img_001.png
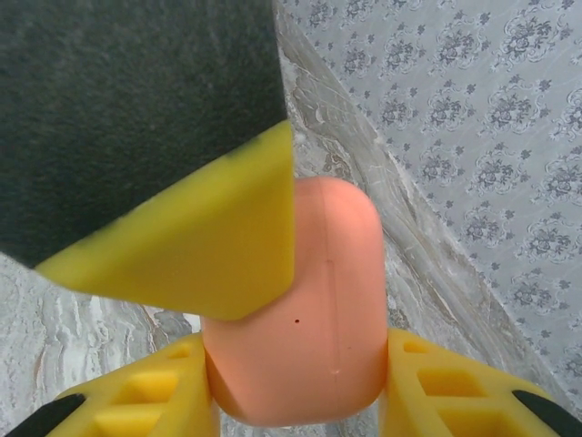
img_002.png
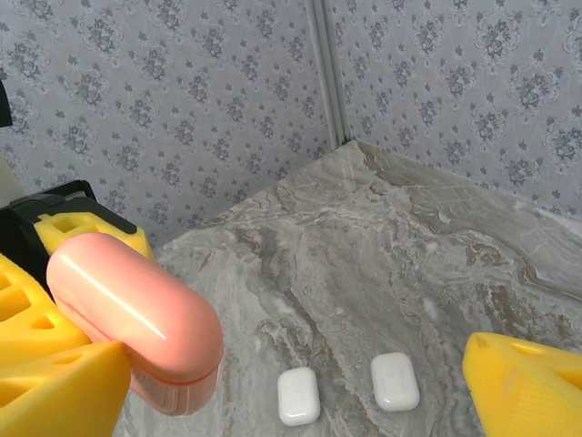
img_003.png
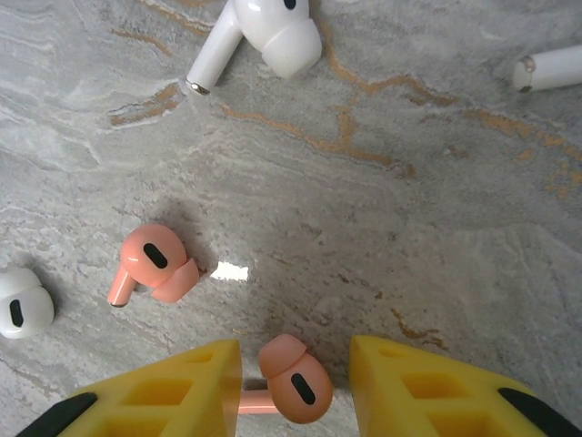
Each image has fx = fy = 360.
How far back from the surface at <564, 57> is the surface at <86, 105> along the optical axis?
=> 3.6 cm
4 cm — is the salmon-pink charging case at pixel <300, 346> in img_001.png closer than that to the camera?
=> no
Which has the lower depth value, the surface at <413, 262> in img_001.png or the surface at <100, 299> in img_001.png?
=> the surface at <100, 299> in img_001.png
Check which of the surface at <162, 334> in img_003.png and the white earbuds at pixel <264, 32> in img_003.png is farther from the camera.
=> the surface at <162, 334> in img_003.png
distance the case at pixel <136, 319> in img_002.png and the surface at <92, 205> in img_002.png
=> 9.7 cm
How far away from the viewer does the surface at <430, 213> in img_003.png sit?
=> 7.9 cm
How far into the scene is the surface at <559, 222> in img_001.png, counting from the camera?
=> 46.1 cm
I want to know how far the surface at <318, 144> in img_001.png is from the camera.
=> 50.6 cm
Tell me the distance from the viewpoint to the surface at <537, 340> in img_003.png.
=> 7.9 cm
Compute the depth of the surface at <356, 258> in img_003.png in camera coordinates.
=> 8.6 cm
